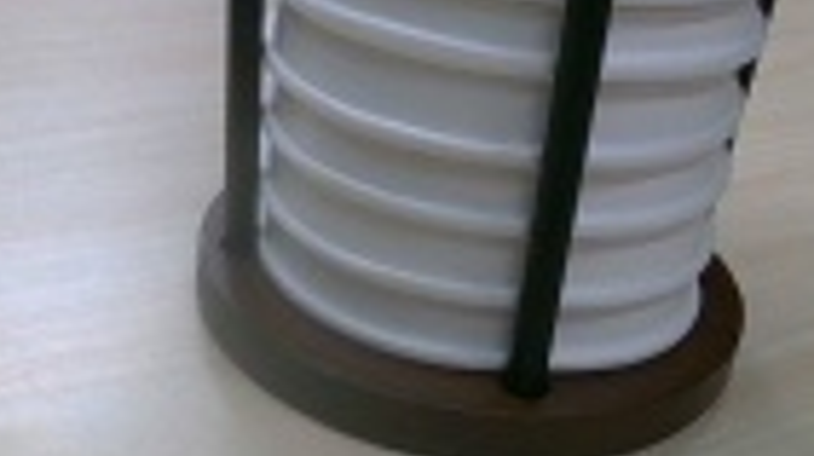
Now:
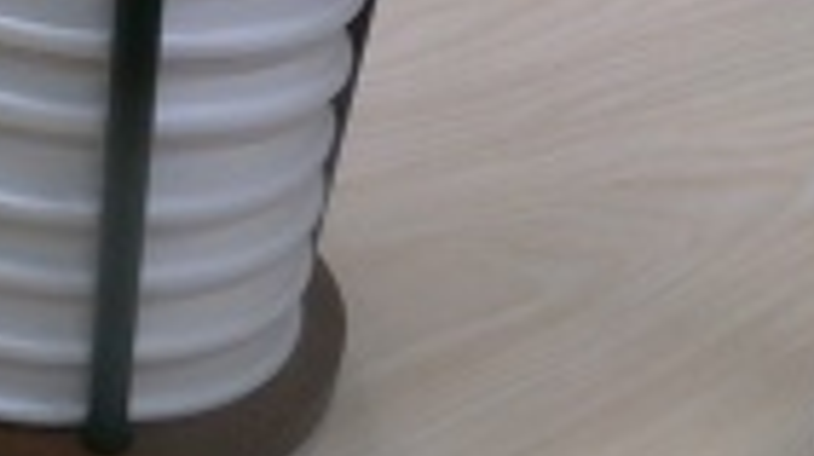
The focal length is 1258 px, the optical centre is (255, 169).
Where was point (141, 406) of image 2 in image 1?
[560, 355]
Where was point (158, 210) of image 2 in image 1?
[597, 156]
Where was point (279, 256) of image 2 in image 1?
[695, 216]
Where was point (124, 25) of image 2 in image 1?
out of view
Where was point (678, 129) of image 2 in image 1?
out of view
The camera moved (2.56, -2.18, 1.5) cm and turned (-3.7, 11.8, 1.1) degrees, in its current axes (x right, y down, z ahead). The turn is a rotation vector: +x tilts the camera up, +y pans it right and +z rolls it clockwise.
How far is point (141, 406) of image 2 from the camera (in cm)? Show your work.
In image 1: (560, 355)
Lens distortion: small
With the camera's turn undone = (560, 355) rotated by (3.7, -11.8, -1.1) degrees = (296, 265)
Disparity in x = 296 − 141 = 155 px
Pixels from centre = 296 − 255 = 41 px
Depth = (focal length × move right − pixels from centre × move ahead) ÷ disparity = (1258 × 2.56 − 41 × 1.5) ÷ 155 = (3220.48 − 61.5) ÷ 155 = 3158.98 ÷ 155 = 20.4 cm
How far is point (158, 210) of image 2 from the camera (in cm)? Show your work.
In image 1: (597, 156)
Lens distortion: small
With the camera's turn undone = (597, 156) rotated by (3.7, -11.8, -1.1) degrees = (329, 72)
Disparity in x = 329 − 158 = 171 px
Pixels from centre = 329 − 255 = 74 px
Depth = (focal length × move right − pixels from centre × move ahead) ÷ disparity = (1258 × 2.56 − 74 × 1.5) ÷ 171 = (3220.48 − 111) ÷ 171 = 3109.48 ÷ 171 = 18.2 cm
